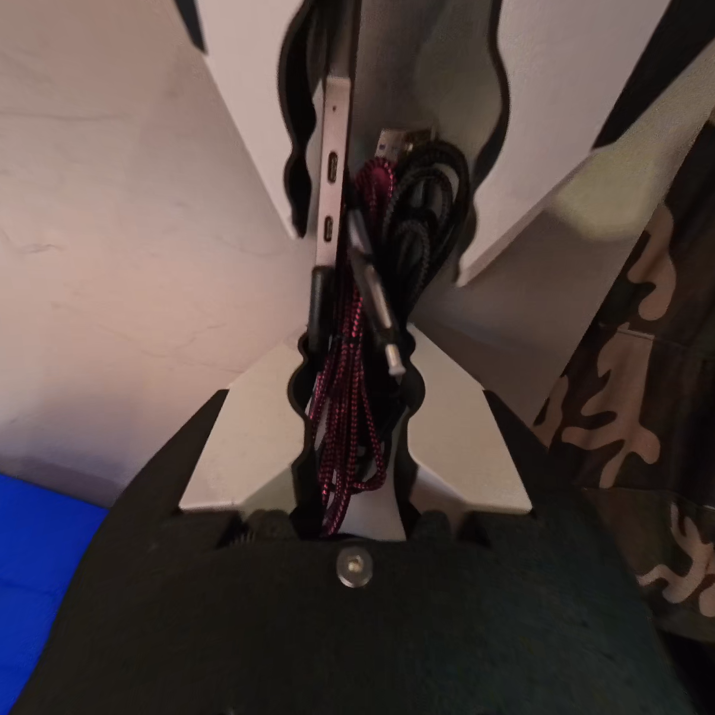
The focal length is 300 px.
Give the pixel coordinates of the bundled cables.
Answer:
(348,418)

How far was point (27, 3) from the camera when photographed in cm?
11.7

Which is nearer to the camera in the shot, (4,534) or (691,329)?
(4,534)

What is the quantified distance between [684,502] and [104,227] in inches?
14.20

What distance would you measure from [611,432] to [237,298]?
24.3cm

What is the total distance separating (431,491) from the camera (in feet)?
0.220

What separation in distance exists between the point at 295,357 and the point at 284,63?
7.8 cm

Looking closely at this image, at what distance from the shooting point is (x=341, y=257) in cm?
11.3

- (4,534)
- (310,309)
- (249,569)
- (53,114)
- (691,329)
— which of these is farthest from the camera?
(691,329)

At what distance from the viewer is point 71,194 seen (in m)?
0.137

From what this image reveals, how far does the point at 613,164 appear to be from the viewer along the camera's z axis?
13.3cm

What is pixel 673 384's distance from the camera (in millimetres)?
184

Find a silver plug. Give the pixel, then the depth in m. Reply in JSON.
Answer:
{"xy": [381, 309], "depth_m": 0.100}

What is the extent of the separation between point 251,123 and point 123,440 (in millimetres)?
179

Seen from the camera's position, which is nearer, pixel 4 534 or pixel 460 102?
pixel 460 102

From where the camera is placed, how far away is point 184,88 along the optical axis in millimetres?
125

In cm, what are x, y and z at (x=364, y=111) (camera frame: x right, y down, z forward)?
(0.3, -10.5, 12.8)

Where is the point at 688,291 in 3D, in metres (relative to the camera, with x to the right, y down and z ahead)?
(0.194, -0.039, 0.176)

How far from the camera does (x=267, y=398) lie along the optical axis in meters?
0.089
